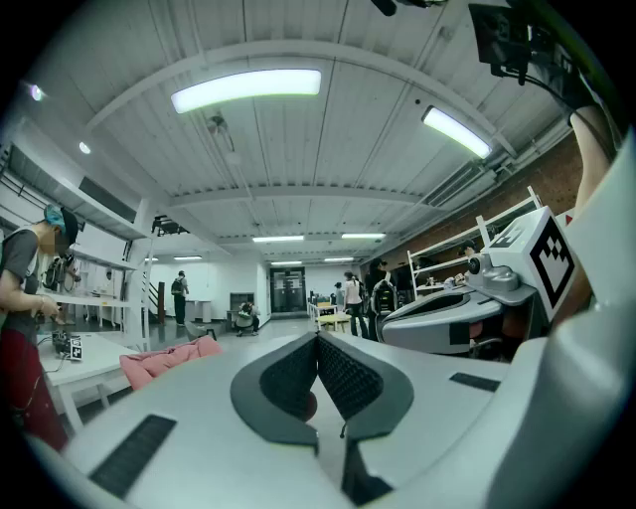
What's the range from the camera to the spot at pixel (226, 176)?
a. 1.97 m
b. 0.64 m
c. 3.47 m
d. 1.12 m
a
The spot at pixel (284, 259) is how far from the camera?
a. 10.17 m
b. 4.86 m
b
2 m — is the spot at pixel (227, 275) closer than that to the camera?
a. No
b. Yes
a
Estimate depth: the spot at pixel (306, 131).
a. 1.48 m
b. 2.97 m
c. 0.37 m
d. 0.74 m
a
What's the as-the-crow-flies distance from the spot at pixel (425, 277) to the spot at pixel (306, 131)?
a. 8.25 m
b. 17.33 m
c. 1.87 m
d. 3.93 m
d
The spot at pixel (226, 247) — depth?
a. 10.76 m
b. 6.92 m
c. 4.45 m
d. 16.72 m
c
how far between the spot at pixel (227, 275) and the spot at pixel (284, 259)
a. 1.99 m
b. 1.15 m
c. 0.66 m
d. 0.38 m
a
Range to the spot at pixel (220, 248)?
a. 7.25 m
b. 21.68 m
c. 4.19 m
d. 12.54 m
c
